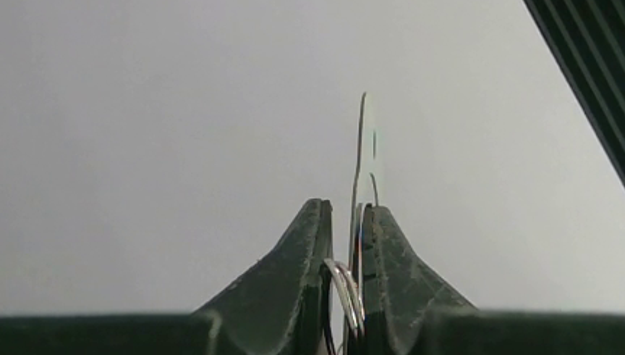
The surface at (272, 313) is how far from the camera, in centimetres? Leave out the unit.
8.1
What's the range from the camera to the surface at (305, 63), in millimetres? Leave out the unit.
794
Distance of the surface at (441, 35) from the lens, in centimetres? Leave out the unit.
81.0
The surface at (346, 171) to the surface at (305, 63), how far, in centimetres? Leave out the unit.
14.8
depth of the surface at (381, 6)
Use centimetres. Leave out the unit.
80.9
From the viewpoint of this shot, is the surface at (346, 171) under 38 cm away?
no
